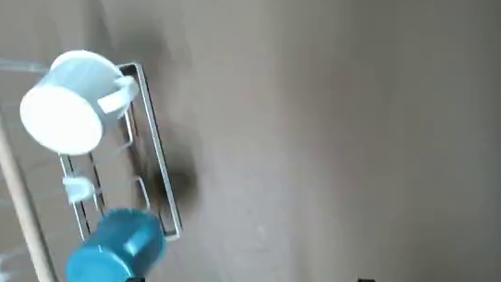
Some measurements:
### How far off is the white cup near (84, 93) from the blue cup near (126, 244)?
approximately 136 millimetres

### Length of the white cup near (84, 93) (longest side)?
approximately 96 millimetres

### The white cup near (84, 93) is how far from the camera?
approximately 296 millimetres

